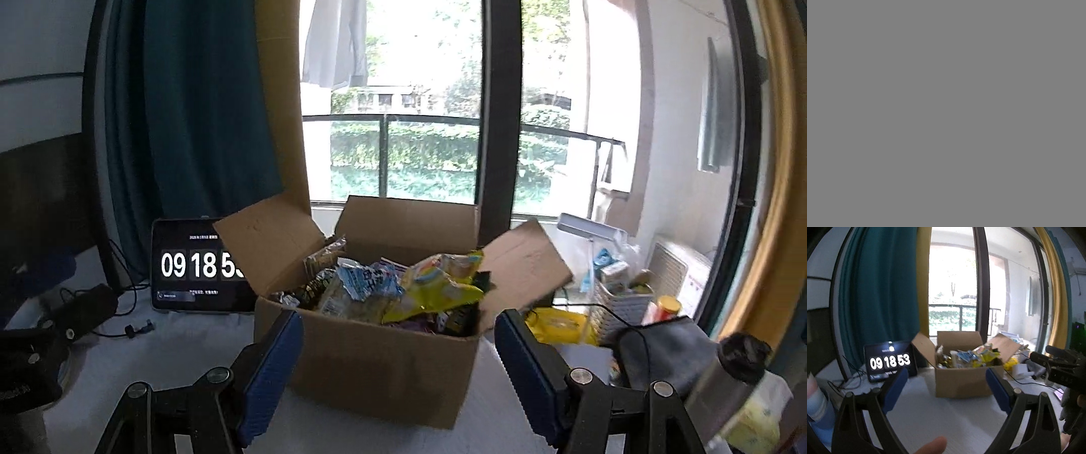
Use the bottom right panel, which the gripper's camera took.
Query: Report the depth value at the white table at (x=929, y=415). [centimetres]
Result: 28.3 centimetres
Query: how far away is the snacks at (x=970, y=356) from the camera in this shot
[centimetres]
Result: 41.0 centimetres
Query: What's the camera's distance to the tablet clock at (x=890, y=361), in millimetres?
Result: 430 millimetres
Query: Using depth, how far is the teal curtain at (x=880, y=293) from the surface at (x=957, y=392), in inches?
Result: 20.3 inches
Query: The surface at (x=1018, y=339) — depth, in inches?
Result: 22.6 inches
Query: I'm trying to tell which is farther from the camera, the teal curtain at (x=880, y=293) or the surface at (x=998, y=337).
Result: the surface at (x=998, y=337)
